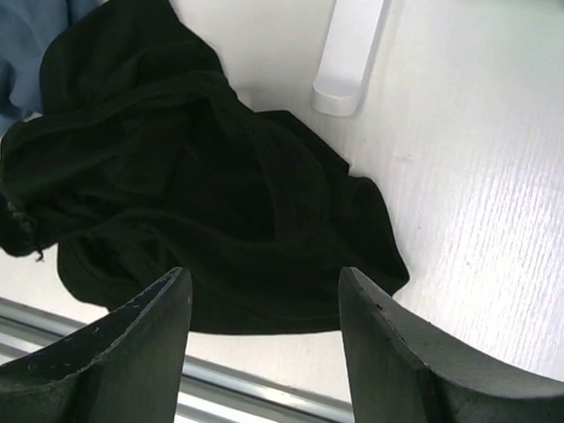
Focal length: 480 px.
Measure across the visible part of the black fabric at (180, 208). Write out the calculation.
Physical size ≈ 25.5 cm
Opposite edges: (41, 76), (310, 331)
Size in the image = √((310 - 41)² + (331 - 76)²) = 371 px
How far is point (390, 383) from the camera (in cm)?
8.7
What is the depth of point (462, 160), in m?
0.300
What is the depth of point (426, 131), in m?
0.305
